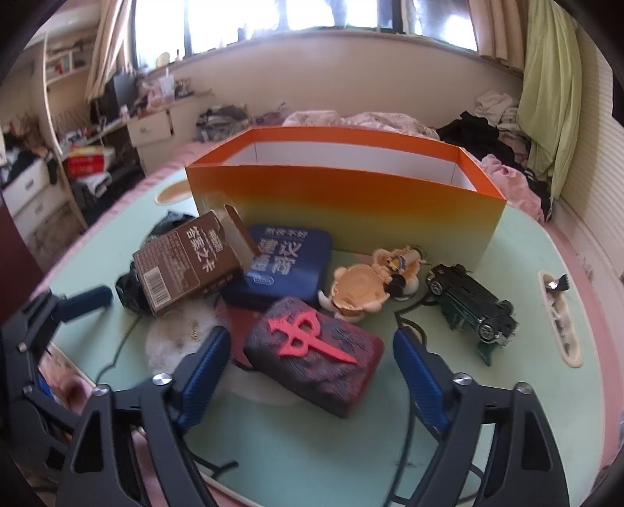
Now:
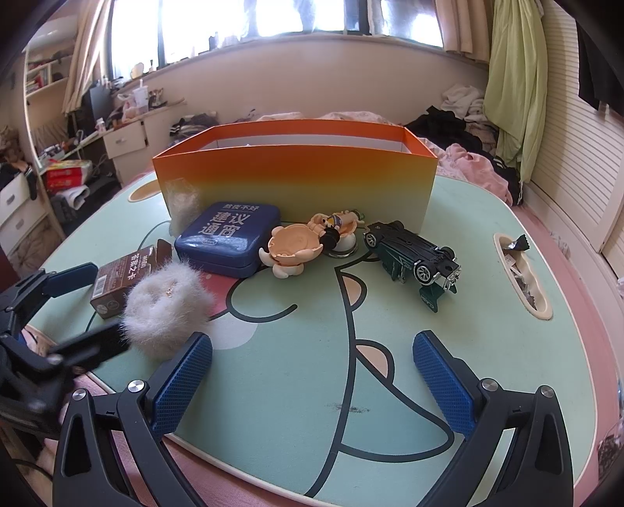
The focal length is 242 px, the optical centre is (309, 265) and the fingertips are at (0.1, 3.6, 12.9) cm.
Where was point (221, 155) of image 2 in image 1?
[265, 172]
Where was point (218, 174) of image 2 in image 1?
[258, 193]
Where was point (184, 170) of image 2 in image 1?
[222, 183]
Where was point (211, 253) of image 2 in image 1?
[266, 295]
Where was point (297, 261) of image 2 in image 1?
[362, 312]
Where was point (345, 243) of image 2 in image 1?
[410, 289]
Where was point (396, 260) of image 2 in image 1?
[460, 313]
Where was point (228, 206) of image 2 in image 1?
[271, 231]
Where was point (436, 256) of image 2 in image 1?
[498, 312]
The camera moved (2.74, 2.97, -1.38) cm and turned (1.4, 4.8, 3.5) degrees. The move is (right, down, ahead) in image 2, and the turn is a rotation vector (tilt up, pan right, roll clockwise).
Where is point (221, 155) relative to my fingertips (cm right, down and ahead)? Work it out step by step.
In image 1: (265, 172)
Lens distortion: too large to triangulate
Depth by eye ≈ 17.3 cm
Right of the camera ≈ -7.2 cm
Down from the camera ≈ -8.9 cm
From the fingertips = (right, down, depth) − fingertips = (-7.2, -8.9, 17.3) − (0.1, 3.6, 12.9) = (-7.3, -12.5, 4.4) cm
Is that point where the fingertips would close? no
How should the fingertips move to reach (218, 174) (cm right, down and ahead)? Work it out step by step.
In image 1: (258, 193)
Lens distortion: too large to triangulate
Depth by eye ≈ 18.7 cm
Right of the camera ≈ -7.8 cm
Down from the camera ≈ -7.8 cm
From the fingertips = (right, down, depth) − fingertips = (-7.8, -7.8, 18.7) − (0.1, 3.6, 12.9) = (-7.9, -11.4, 5.8) cm
Is that point where the fingertips would close? no
